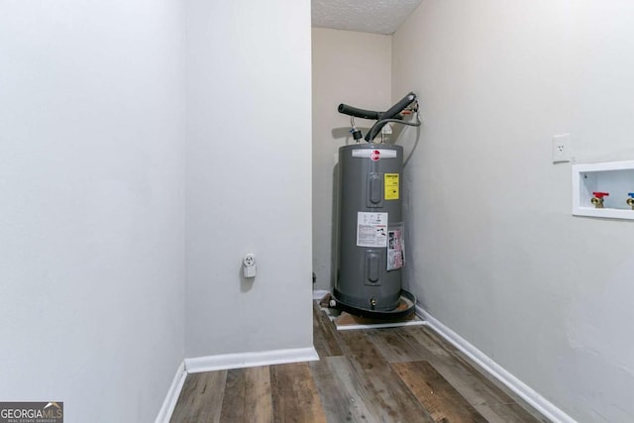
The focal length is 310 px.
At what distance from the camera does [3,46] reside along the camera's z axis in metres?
0.49

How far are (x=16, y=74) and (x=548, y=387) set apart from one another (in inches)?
76.5

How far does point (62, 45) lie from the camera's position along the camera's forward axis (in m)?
0.63

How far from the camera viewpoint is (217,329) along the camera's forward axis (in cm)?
168

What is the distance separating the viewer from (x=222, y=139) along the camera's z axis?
1652 millimetres

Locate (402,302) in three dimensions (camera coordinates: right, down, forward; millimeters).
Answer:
(661, 703, 2414)

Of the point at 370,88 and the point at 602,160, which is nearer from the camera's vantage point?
the point at 602,160

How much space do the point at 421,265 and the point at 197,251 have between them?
5.26 feet

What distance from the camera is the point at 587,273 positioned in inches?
46.1

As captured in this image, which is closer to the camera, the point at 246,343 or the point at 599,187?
the point at 599,187

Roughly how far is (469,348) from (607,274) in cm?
91

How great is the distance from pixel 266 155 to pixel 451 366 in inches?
60.0

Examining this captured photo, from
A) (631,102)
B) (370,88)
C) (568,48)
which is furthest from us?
(370,88)

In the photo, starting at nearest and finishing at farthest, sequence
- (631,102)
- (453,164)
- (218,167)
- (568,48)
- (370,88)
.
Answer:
1. (631,102)
2. (568,48)
3. (218,167)
4. (453,164)
5. (370,88)

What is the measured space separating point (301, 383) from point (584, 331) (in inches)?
47.9

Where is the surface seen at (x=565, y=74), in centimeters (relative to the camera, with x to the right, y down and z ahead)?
(98, -54, 124)

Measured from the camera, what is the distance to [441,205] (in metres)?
2.12

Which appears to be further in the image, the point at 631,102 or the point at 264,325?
the point at 264,325

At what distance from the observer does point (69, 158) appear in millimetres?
659

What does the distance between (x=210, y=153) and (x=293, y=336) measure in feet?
3.63

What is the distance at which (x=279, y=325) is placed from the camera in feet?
5.74

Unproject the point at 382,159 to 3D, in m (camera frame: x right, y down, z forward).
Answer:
(0.46, -0.36, 2.21)

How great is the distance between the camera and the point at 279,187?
1722 millimetres
